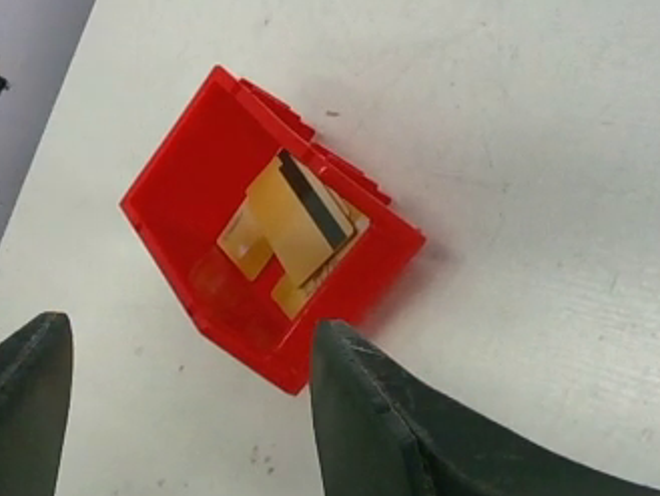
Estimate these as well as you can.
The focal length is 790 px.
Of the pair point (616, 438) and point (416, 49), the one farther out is point (416, 49).
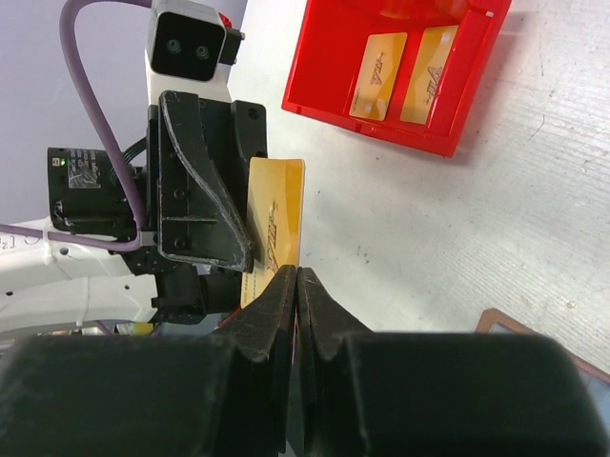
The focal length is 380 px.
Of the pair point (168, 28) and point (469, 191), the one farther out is point (469, 191).
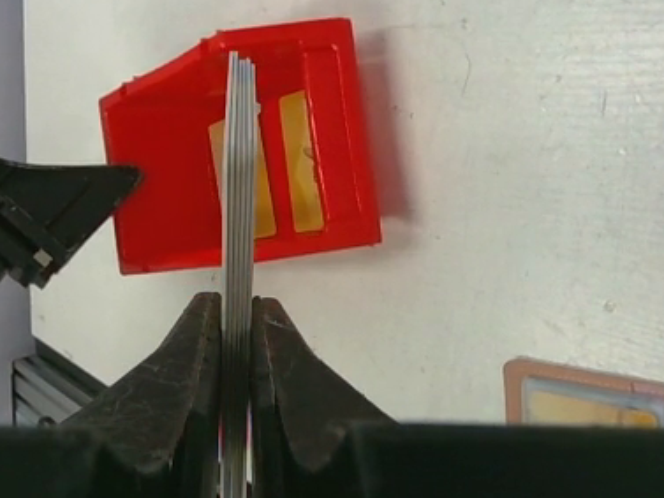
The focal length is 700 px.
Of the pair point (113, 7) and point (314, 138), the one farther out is point (113, 7).
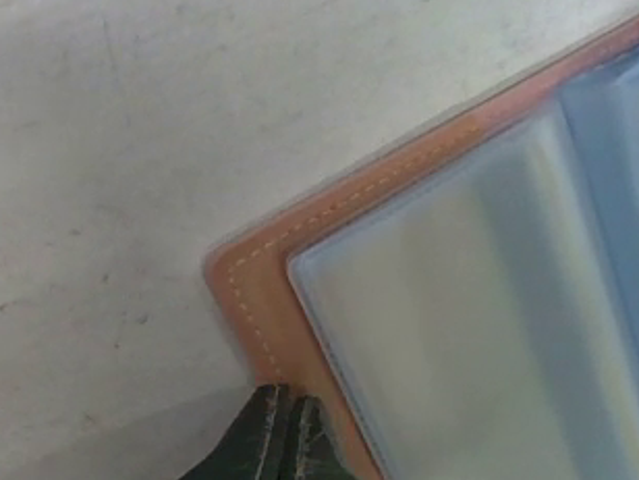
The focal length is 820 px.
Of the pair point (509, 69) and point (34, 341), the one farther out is point (509, 69).
